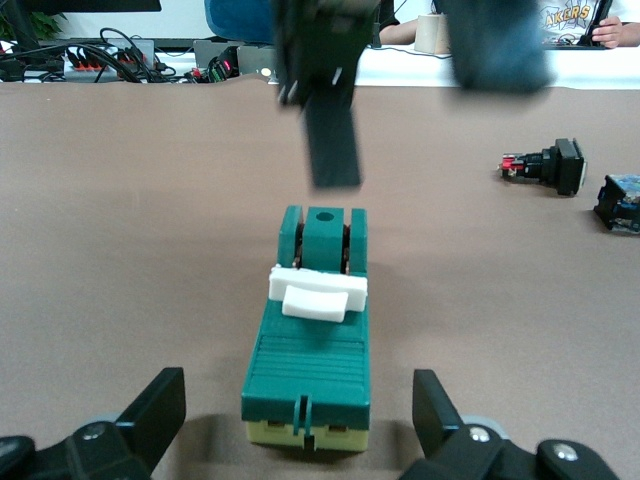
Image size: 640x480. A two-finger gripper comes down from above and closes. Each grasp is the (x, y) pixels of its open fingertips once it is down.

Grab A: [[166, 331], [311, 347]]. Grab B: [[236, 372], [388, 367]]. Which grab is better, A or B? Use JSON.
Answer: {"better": "B", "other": "finger_hits_object"}

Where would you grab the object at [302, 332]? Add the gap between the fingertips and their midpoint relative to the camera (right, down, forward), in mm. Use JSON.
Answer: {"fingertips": [[231, 368], [394, 379]], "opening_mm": 65, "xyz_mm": [-4, 52, 155]}

